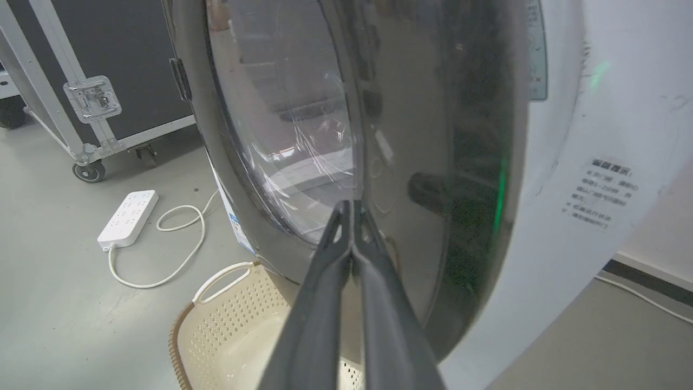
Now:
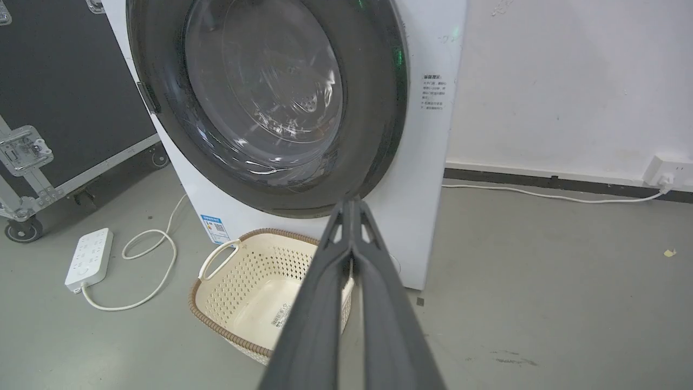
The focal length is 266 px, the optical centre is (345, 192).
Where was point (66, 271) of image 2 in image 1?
[103, 226]
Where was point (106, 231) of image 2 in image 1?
[152, 193]
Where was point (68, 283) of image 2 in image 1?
[100, 239]
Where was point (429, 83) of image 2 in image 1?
[600, 176]
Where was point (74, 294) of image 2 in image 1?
[103, 252]
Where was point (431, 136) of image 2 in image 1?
[560, 258]
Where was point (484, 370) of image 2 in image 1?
out of view
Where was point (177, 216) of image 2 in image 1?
[219, 196]
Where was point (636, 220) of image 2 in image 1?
out of view
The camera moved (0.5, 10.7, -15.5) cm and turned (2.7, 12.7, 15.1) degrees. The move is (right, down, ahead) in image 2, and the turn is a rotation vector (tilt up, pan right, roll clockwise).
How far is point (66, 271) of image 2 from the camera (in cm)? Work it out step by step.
In image 1: (103, 226)
Lens distortion: too large to triangulate
Depth by eye ≈ 78.9 cm
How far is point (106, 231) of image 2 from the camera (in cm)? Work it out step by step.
In image 1: (152, 193)
Lens distortion: too large to triangulate
Depth by eye ≈ 89.3 cm
